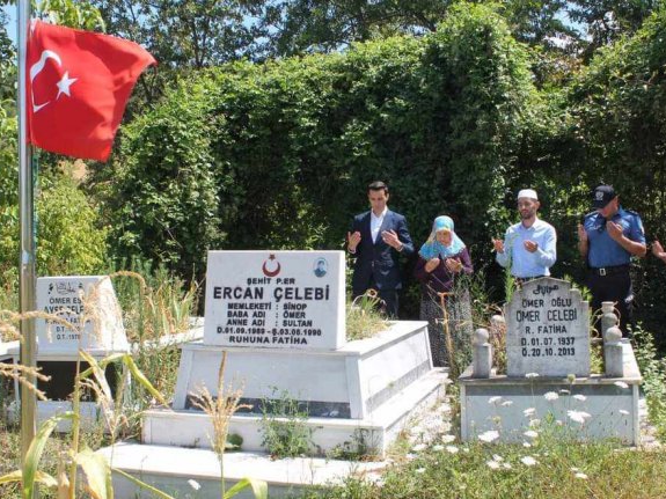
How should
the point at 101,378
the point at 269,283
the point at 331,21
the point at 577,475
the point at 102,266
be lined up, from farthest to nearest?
the point at 331,21 > the point at 102,266 > the point at 269,283 > the point at 577,475 > the point at 101,378

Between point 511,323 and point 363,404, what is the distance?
112 cm

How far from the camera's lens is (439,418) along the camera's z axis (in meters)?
5.81

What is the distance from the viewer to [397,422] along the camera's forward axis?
5261mm

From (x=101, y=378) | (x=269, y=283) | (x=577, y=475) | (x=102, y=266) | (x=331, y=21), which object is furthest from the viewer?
(x=331, y=21)

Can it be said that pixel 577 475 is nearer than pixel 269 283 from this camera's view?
Yes

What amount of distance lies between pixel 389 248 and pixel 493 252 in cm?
193

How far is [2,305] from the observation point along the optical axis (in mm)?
7768

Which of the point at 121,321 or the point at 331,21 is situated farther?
the point at 331,21

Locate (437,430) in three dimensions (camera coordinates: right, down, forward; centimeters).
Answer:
(71, 124, 544)

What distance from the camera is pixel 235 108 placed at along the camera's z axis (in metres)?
10.4

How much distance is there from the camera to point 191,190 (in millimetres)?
9839

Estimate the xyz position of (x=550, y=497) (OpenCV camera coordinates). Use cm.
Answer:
(107, 122, 388)

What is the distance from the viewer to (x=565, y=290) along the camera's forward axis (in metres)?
5.20

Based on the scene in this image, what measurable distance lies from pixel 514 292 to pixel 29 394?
318 centimetres

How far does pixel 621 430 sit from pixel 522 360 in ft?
2.43

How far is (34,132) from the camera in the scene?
399cm

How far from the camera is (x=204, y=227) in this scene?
9.96 meters

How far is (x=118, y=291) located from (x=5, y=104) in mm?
3028

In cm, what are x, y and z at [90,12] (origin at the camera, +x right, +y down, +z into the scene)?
(-252, -247, 842)

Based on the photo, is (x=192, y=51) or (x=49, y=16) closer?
(x=49, y=16)

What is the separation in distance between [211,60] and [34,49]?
19.4 metres

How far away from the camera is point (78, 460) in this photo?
229cm
